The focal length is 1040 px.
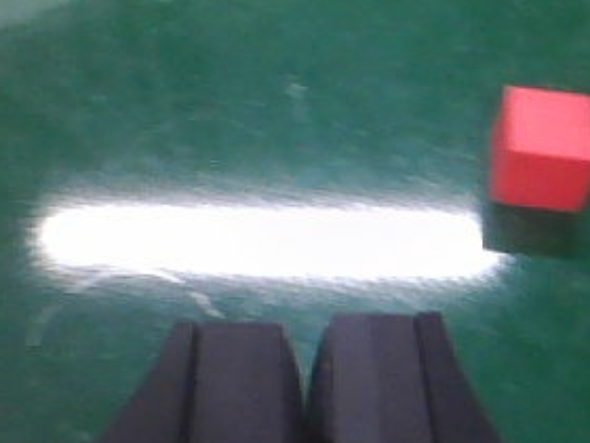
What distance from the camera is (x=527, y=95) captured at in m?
0.417

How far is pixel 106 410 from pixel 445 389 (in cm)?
27.8

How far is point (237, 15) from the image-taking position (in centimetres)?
48.3

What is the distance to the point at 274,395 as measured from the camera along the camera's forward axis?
0.099 m

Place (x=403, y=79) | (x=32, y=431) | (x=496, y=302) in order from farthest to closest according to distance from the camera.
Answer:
(x=403, y=79) > (x=496, y=302) > (x=32, y=431)

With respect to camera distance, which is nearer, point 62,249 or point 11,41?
point 62,249

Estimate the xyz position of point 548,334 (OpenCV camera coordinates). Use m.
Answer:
(0.094, 0.041, 0.390)

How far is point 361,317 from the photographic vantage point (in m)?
0.111

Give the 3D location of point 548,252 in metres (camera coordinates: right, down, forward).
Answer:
(0.100, 0.012, 0.411)

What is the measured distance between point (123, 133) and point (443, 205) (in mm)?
137

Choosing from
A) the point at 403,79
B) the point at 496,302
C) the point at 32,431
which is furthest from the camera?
the point at 403,79

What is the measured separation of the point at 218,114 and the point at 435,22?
4.66 inches

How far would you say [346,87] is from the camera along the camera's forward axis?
0.459 metres

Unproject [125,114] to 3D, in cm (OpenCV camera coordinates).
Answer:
(-7.2, -4.5, 44.3)

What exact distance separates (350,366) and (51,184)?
333mm

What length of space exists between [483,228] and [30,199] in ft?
0.590

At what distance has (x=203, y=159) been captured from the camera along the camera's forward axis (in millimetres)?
431

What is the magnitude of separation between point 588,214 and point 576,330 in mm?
56

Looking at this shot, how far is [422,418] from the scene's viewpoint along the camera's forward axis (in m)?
0.097

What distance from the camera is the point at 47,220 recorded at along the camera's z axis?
0.409 m

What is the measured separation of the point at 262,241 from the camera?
16.08 inches

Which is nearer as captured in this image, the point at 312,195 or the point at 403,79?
the point at 312,195

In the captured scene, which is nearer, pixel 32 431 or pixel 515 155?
pixel 32 431
